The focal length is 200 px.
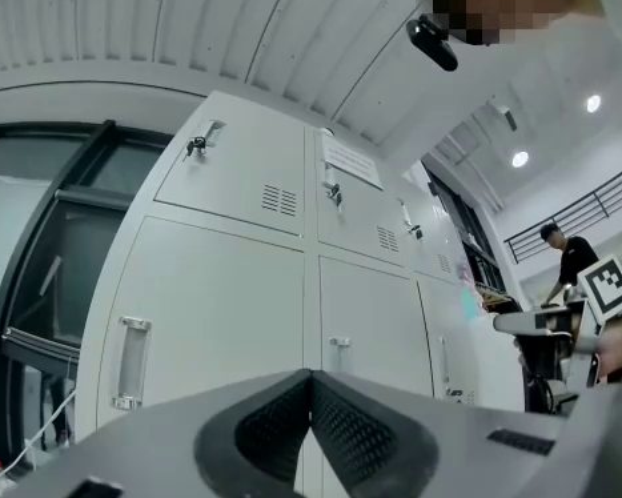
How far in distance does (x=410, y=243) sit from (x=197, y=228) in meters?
0.53

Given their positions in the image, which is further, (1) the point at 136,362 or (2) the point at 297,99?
(2) the point at 297,99

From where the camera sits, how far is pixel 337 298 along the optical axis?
34.0 cm

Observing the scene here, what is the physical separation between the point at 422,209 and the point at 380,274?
1.492ft

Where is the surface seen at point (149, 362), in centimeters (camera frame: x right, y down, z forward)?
(-18.8, 12.7, 17.0)

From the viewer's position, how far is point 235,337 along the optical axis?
234 mm

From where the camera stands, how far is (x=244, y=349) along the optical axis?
0.23 meters

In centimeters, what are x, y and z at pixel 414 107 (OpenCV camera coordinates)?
(79.8, -111.9, 132.6)

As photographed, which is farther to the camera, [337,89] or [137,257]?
[337,89]

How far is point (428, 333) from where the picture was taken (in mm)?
419

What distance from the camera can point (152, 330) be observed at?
0.620 feet

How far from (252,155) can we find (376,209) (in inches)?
13.41

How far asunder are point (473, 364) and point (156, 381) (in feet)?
2.54

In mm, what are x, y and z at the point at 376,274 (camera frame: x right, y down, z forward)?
(140, 54, 416)

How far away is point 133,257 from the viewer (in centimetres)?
21.5

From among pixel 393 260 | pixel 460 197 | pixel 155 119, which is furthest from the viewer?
pixel 460 197

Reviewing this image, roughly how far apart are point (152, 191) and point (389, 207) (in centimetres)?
57.8

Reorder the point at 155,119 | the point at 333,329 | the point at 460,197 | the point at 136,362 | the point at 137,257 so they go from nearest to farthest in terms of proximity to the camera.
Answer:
the point at 136,362 < the point at 137,257 < the point at 333,329 < the point at 155,119 < the point at 460,197

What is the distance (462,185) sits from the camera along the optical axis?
13.089 feet

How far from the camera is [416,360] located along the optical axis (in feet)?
1.19

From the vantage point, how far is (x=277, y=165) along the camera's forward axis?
428 mm

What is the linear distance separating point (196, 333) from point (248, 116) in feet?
1.72
